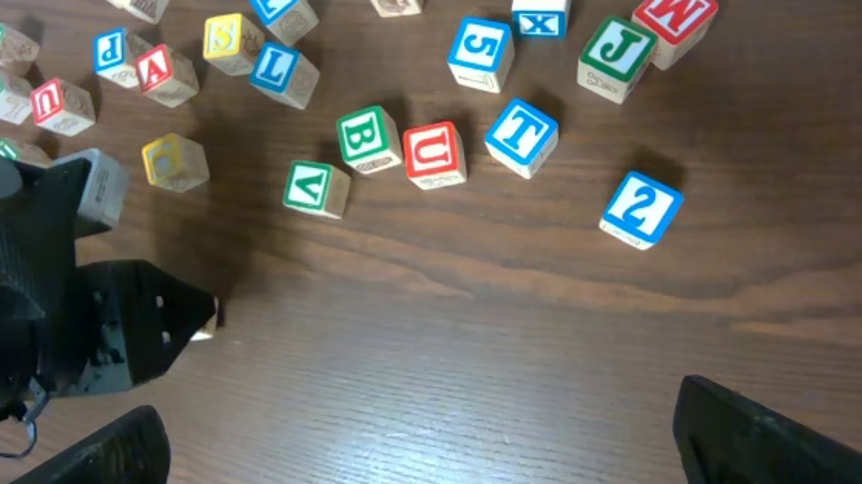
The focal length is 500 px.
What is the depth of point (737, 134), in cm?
27.0
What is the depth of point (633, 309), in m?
0.277
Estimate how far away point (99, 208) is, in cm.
26.8
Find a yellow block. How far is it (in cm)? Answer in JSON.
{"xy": [221, 39], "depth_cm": 34.4}
